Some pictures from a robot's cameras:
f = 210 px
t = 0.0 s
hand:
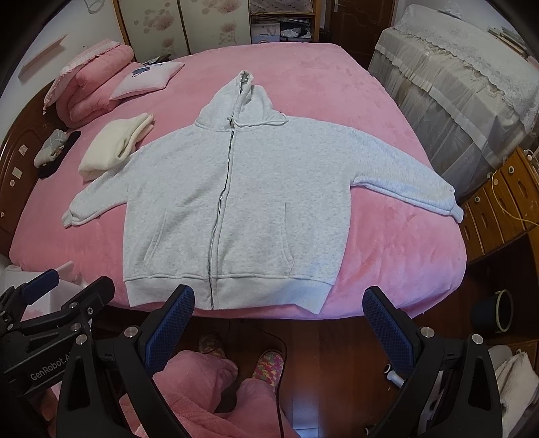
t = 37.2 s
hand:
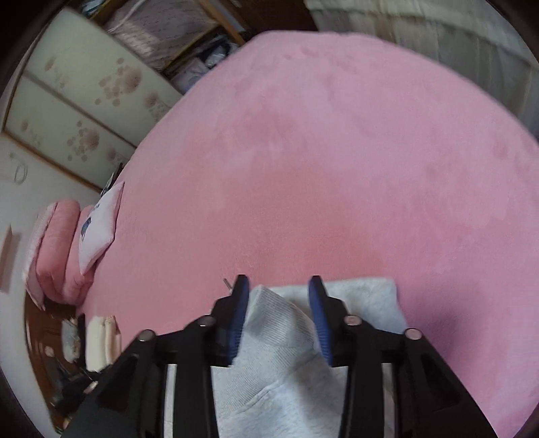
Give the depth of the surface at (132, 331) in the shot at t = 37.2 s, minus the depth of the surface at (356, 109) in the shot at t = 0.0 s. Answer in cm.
-27.8

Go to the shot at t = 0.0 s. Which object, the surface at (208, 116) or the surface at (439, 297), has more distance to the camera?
surface at (208, 116)

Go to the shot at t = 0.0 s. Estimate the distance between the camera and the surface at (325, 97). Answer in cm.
74.5

